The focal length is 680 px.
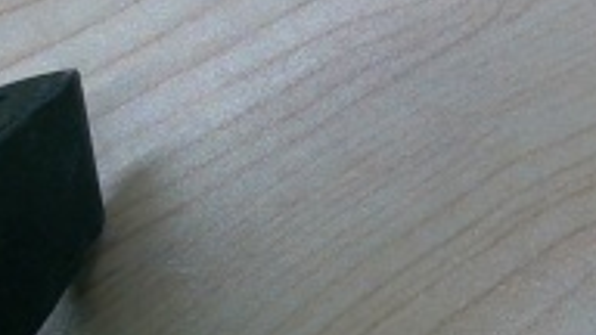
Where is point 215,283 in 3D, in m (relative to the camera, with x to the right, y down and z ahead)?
(-0.011, 0.016, 0.096)

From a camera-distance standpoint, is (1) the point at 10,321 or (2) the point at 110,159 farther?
(2) the point at 110,159

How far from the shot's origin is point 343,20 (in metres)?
0.106

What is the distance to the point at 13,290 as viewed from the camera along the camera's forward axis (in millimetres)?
74

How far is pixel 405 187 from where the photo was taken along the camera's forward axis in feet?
0.318

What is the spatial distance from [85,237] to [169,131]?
0.069 ft

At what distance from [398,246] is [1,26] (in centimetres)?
7.2

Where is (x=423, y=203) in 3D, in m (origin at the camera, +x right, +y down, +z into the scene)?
(0.018, 0.005, 0.096)

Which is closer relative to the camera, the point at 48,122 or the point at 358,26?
the point at 48,122

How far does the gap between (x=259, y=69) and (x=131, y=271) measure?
35 millimetres

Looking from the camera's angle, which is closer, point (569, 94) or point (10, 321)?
point (10, 321)

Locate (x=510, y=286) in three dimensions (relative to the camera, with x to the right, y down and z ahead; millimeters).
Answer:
(29, 16, 91)

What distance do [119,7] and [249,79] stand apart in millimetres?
25

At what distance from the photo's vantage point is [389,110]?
10.1 cm

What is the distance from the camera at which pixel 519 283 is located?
0.091m

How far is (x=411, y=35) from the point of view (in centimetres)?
10.4

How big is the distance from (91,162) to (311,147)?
0.030 m

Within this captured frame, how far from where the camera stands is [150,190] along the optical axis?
101 millimetres

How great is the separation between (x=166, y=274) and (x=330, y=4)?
0.048 m

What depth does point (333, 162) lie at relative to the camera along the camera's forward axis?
99 millimetres

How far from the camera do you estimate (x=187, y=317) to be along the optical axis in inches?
3.74
